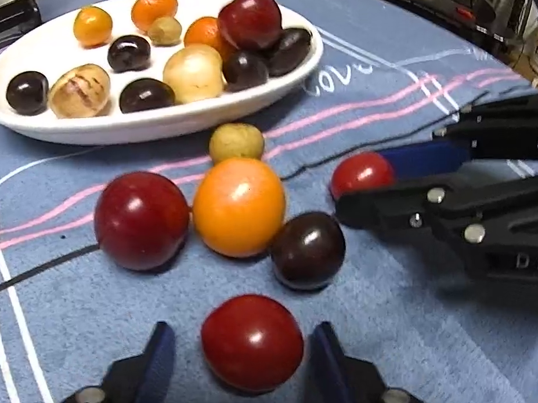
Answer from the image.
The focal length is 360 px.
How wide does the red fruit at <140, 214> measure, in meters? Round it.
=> 0.04 m.
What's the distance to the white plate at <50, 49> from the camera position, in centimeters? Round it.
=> 25 cm.
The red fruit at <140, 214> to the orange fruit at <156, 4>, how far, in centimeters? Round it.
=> 24 cm.
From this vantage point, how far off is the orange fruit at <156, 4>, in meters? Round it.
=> 0.26 m.
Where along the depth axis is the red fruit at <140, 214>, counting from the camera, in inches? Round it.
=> 5 in.
